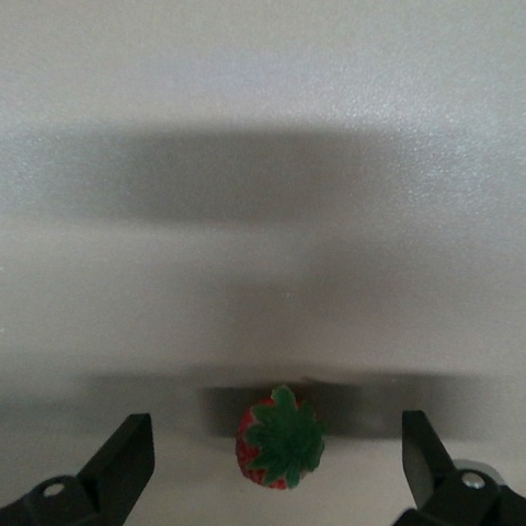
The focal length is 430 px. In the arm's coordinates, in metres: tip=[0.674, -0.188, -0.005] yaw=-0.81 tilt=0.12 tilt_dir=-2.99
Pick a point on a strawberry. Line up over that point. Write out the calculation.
Strawberry: at (279, 446)
Going straight down, the gripper lands at: (278, 419)
Offset right in the image ≈ 0.004 m
Offset up in the image ≈ 0.001 m
Image right, in the arm's axes = (cos(yaw), sin(yaw)) = (cos(-0.81), sin(-0.81)) = (0.689, -0.724)
Image up, in the arm's axes = (-sin(yaw), cos(yaw)) = (0.724, 0.689)
Move = offset right × image right + offset up × image up = 0.004 × (0.689, -0.724) + 0.001 × (0.724, 0.689) = (0.003, -0.002) m
New position = tip + move = (0.674, -0.188) + (0.003, -0.002) = (0.677, -0.190) m
Distance to move = √(0.003² + (-0.002)²) = 0.004 m
Lined up before moving (within 0.02 m)? 0.004 < 0.02, so yes
